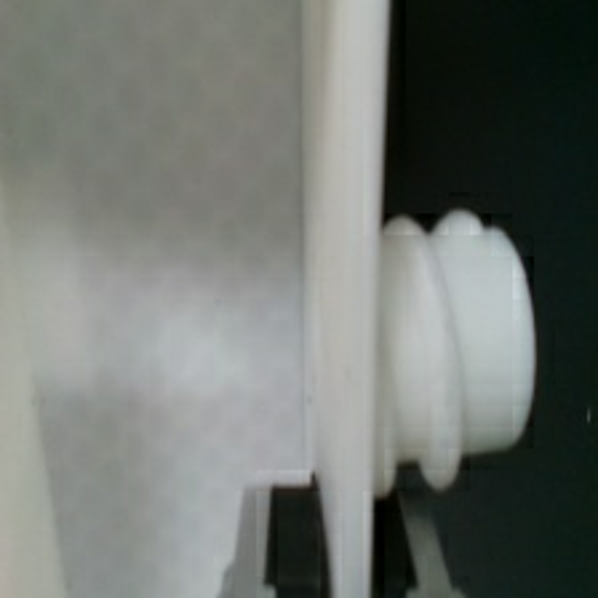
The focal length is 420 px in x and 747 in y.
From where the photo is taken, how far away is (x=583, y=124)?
100 mm

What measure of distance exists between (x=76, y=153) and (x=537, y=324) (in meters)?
0.11

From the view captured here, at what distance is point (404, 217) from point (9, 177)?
8.8 cm

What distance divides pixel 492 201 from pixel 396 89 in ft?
0.09

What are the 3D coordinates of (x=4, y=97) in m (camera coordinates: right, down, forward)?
(-0.064, -0.024, 0.090)

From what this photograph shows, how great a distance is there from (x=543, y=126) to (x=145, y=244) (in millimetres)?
94

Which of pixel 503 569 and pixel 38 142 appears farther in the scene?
pixel 503 569

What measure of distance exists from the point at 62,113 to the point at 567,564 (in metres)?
0.15

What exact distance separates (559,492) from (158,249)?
0.12 m

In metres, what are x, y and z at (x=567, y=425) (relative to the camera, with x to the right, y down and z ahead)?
(0.073, 0.021, 0.117)

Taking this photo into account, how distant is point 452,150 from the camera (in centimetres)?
9.6

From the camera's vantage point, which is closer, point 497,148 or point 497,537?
point 497,148

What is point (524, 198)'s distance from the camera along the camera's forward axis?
10.1 cm

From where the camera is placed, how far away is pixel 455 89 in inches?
3.66

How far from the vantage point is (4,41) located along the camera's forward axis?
88 mm

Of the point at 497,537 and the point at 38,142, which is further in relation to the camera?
the point at 497,537

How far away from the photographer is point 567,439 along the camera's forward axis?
4.65 inches

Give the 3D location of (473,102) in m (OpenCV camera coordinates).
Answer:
(0.038, -0.024, 0.094)

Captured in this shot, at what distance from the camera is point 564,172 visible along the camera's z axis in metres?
0.10

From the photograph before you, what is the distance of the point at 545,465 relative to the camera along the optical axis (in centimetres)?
11.9

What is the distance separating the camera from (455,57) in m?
0.09
